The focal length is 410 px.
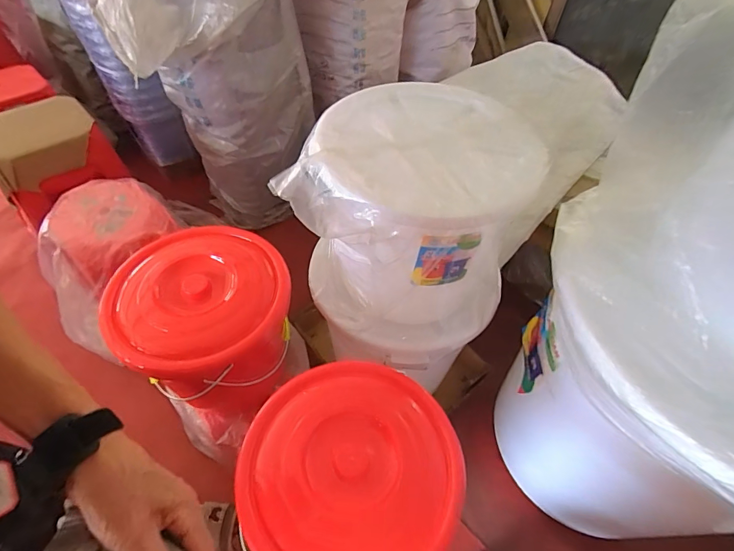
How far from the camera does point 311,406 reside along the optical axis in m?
0.65

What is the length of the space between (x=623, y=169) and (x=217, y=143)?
121.9cm

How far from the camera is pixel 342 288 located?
91.7 centimetres

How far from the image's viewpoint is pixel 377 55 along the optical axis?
1.58m

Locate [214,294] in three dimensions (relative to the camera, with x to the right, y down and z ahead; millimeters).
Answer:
(-288, 35, 771)

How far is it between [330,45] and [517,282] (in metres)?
1.10

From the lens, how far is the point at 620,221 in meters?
0.67

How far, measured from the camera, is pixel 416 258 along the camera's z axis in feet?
2.25

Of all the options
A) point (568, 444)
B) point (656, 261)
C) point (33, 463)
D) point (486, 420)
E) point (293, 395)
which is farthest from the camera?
point (486, 420)

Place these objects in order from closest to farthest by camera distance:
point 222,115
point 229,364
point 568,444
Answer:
1. point 229,364
2. point 568,444
3. point 222,115

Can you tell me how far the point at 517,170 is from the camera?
66.7 cm

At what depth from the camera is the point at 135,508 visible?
302 mm

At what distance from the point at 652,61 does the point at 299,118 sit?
3.653ft

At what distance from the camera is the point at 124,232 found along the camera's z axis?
1085 millimetres

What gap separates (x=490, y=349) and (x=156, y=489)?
1494 mm

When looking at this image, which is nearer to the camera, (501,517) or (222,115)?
(501,517)

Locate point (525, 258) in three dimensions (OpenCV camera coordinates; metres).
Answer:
(0.562, -0.059, 1.447)

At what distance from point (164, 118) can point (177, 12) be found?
620mm

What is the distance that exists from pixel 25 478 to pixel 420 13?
1.92m

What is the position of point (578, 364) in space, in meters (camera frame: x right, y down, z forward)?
(0.355, 0.150, 0.687)

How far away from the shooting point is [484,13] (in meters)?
2.34

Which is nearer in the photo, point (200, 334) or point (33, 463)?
point (33, 463)

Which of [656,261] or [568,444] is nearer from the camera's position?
[656,261]
